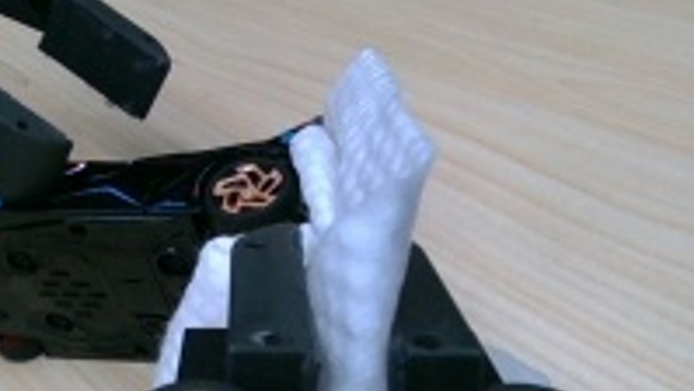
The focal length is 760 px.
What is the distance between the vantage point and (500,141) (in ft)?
0.941

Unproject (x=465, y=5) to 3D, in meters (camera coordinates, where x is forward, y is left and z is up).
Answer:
(0.374, -0.054, 0.089)

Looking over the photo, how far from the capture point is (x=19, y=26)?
428 mm

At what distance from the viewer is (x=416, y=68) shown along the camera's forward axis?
333mm

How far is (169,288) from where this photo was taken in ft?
0.625

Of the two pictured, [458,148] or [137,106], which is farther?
[458,148]

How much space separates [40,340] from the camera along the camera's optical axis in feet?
0.717

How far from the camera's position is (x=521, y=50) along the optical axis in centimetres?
33.5

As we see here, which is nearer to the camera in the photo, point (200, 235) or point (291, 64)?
point (200, 235)

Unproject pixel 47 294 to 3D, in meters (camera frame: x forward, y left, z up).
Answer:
(0.202, 0.084, -0.028)

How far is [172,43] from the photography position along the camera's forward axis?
15.14 inches

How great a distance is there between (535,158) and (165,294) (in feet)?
0.473

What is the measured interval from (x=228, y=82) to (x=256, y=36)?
4.2cm

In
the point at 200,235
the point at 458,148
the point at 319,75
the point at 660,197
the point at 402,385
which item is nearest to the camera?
the point at 402,385

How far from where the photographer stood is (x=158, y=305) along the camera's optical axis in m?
0.197

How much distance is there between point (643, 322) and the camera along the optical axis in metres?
0.216

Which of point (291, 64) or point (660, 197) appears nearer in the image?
point (660, 197)

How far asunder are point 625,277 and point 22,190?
6.64 inches

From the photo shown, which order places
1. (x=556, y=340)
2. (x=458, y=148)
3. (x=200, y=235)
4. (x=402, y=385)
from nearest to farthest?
(x=402, y=385), (x=200, y=235), (x=556, y=340), (x=458, y=148)

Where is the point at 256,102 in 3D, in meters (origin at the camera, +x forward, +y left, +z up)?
(0.328, 0.040, 0.040)

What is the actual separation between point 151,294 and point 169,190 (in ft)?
0.107

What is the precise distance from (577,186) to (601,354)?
0.070 m

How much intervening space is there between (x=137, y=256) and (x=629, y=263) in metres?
0.143
